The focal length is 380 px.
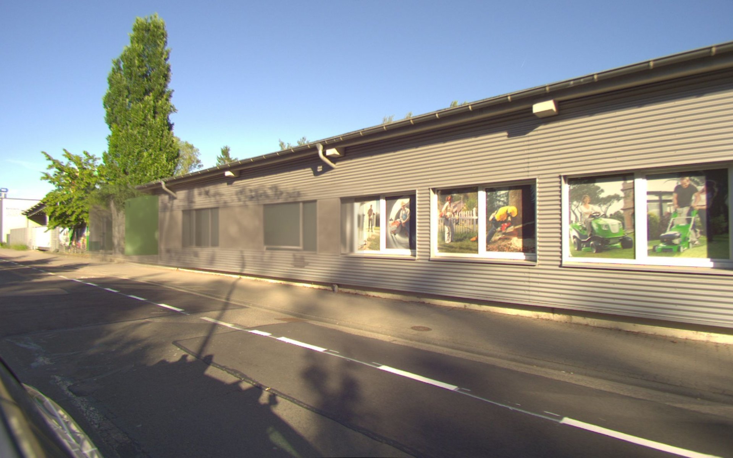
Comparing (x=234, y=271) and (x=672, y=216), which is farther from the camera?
(x=234, y=271)

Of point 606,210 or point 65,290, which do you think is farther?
point 65,290

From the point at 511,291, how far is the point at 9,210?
7542 centimetres

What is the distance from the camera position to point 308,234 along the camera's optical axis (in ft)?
35.4

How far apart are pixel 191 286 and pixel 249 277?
205 centimetres

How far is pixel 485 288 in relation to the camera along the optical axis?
7171 millimetres

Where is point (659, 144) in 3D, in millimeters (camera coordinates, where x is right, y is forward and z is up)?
(4301, 5494, 1162)

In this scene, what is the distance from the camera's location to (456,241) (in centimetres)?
772

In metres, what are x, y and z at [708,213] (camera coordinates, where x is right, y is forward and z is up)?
(4.81, 5.28, 0.19)

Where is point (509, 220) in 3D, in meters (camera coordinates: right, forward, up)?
(2.76, 7.07, 0.12)

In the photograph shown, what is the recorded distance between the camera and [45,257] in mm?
34975

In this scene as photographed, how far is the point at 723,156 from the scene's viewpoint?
5.06m

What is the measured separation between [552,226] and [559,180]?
0.75 m

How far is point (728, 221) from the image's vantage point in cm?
515

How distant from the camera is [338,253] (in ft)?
31.8

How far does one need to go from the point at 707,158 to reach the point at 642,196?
2.85ft

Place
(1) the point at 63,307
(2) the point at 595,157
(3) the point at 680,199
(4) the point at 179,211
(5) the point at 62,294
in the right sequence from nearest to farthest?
(3) the point at 680,199 < (2) the point at 595,157 < (1) the point at 63,307 < (5) the point at 62,294 < (4) the point at 179,211

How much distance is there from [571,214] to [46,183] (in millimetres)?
31859

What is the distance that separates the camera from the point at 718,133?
5.07 meters

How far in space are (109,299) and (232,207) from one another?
471 cm

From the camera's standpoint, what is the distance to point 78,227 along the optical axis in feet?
87.1

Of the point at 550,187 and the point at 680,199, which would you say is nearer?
the point at 680,199

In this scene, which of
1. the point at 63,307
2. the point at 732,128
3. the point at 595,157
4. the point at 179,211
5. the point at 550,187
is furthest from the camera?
the point at 179,211
